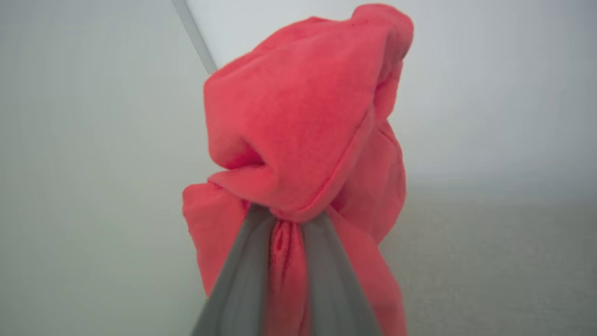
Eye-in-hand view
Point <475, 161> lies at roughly 43.6 centimeters from the camera.
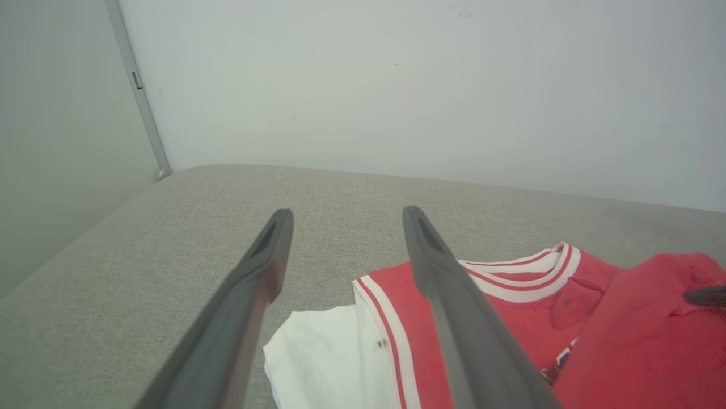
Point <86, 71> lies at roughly 47.3 centimeters from the camera.
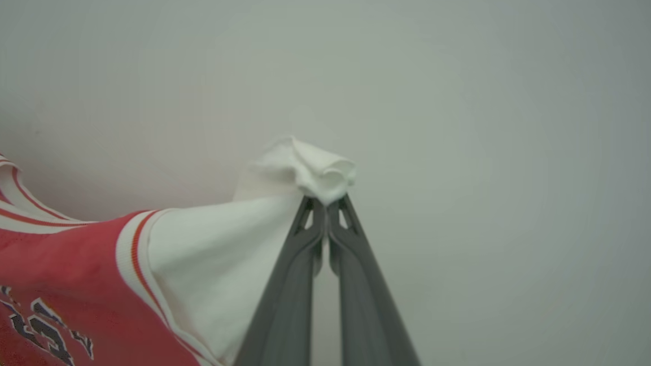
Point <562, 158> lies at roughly 24.7 centimeters from the camera.
